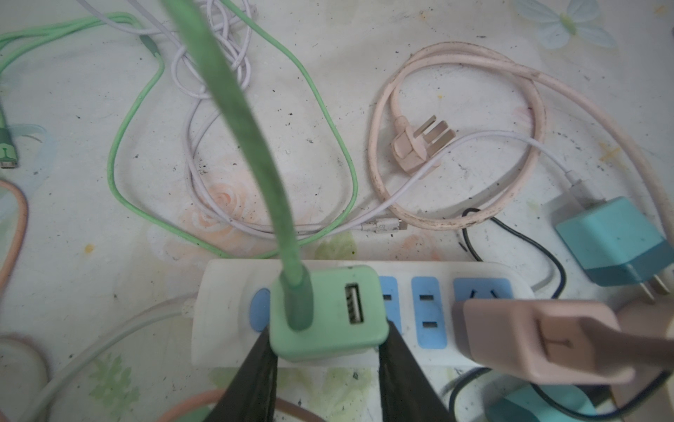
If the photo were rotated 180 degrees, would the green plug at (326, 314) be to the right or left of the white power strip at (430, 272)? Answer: right
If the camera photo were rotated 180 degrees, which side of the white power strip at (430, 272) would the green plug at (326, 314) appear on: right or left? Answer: right
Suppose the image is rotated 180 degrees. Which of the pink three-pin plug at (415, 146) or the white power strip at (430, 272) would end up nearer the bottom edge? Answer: the pink three-pin plug
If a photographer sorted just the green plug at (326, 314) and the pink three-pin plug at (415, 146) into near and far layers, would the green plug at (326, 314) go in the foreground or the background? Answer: the foreground
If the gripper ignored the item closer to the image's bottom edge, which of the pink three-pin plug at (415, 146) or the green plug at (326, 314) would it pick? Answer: the pink three-pin plug
